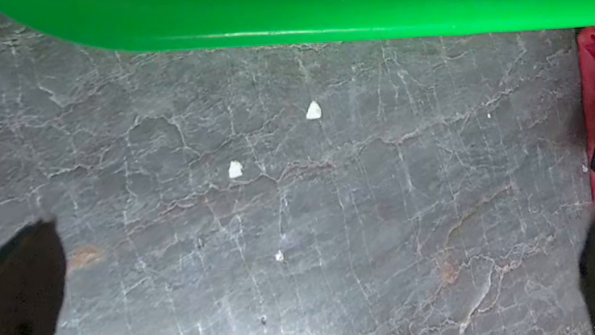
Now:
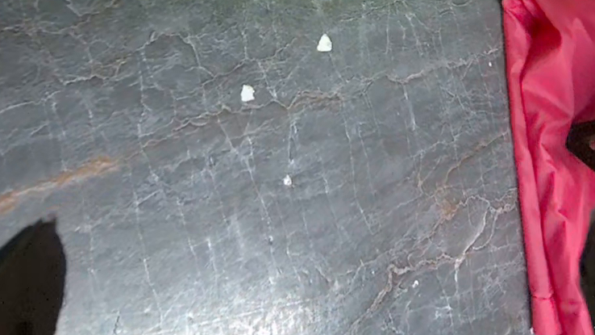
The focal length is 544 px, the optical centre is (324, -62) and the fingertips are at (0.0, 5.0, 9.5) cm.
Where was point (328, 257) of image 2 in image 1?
[324, 332]
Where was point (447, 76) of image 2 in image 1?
[444, 132]
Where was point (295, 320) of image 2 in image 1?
out of view
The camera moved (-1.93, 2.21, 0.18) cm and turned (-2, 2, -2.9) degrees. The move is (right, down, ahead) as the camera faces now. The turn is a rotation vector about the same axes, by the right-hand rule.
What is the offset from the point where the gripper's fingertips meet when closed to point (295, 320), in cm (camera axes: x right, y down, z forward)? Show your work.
Same point in image 1: out of view, so can't triangulate
Depth by eye ≈ 24.8 cm
Right of the camera ≈ -1.3 cm
Down from the camera ≈ 16.3 cm
Offset = (right, down, depth) - fingertips = (-1.3, 16.3, 24.8) - (0.0, 5.0, 9.5) = (-1.3, 11.3, 15.3) cm
If I closed now, would that point be between the fingertips? no
